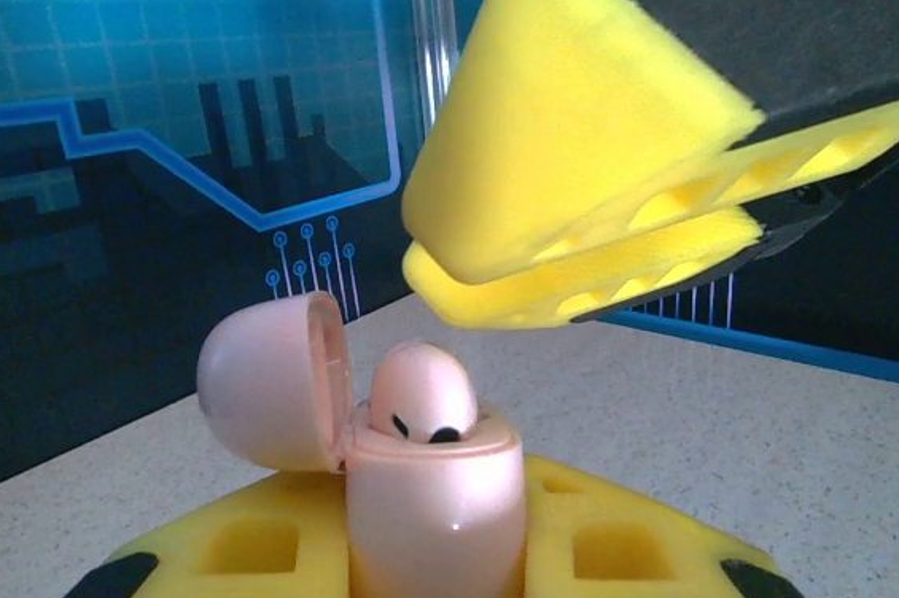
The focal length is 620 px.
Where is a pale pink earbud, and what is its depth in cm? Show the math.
Location: (422, 392)
Endpoints: (371, 392), (473, 392)
Span in the image = 473 - 371 = 102 px
Actual span: about 1.2 cm
Depth = focal length * actual span / span in the image = 620 * 1.2 / 102 = 7.3 cm
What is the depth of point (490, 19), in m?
0.069
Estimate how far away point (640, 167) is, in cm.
6.3
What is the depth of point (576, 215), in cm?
6.8
